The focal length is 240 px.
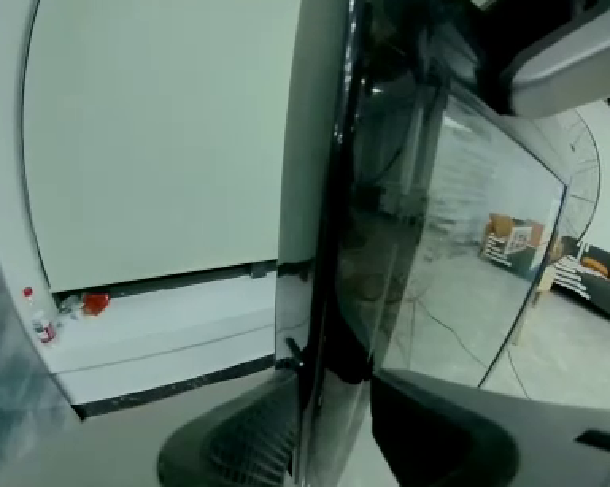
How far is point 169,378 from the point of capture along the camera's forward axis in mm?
874

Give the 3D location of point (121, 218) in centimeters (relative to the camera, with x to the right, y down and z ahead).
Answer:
(-66.9, -9.5, 77.7)

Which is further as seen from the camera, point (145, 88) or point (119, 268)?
point (119, 268)

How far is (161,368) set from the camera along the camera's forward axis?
84.4 cm

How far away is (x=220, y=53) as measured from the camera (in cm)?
73.1

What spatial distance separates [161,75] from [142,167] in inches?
12.73

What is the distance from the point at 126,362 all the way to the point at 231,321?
448 mm

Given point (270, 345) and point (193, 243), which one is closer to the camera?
point (193, 243)

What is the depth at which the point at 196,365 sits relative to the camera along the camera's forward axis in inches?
36.33

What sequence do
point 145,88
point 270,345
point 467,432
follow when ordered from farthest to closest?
point 270,345
point 145,88
point 467,432

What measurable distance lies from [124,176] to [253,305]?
70.3 centimetres

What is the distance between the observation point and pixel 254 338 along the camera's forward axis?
40.49 inches

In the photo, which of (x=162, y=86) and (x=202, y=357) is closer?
(x=162, y=86)

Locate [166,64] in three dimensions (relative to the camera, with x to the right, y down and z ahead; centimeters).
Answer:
(-48.9, -61.1, 66.7)

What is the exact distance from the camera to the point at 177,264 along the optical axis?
0.936m

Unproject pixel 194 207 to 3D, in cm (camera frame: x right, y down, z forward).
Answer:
(-42.9, -14.2, 89.9)

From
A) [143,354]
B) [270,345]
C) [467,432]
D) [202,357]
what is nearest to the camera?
[467,432]

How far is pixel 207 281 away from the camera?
1.132 meters

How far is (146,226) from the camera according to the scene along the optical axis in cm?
83.2

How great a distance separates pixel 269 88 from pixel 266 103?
66 mm

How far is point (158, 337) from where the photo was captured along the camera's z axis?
810 mm

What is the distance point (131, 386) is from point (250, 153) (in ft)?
3.510

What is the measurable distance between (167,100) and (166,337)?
0.848 metres
